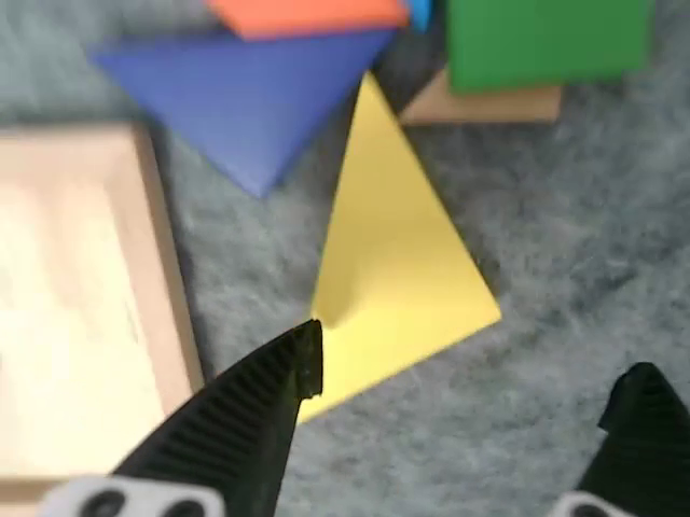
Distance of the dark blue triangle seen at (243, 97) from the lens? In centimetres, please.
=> 11cm.
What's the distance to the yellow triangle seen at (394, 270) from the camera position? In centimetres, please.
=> 13cm.
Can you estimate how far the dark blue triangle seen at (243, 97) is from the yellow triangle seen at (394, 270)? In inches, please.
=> 2in.
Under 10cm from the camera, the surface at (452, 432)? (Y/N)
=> N.
